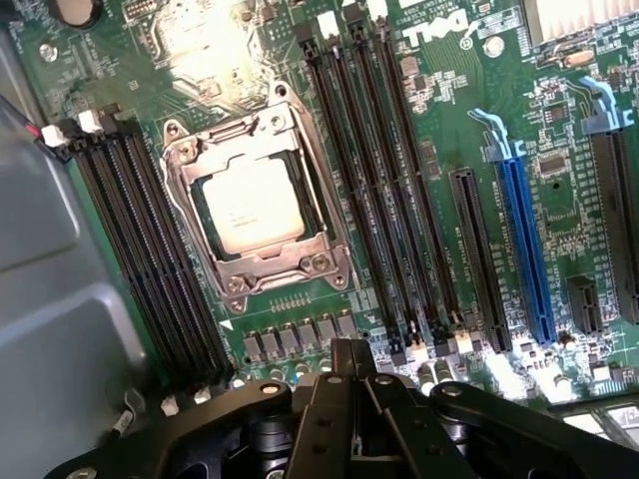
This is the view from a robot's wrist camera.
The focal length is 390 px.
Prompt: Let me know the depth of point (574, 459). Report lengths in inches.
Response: Roughly 3 inches.

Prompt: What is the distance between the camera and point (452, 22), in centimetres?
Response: Its depth is about 16 centimetres.

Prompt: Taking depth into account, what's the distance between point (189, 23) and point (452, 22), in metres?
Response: 0.12 metres

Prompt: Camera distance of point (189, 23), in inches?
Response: 7 inches or so.

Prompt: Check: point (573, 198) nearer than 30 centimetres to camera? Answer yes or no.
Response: Yes.

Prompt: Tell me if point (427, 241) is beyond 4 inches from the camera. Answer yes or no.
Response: Yes.

